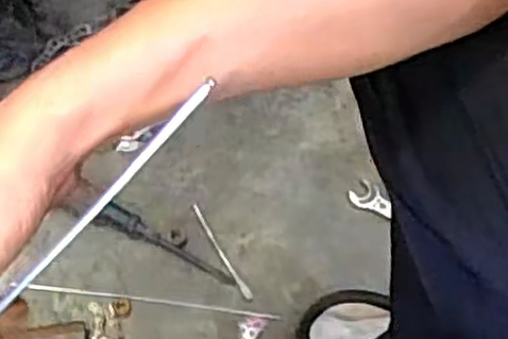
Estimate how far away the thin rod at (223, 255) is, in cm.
72.8
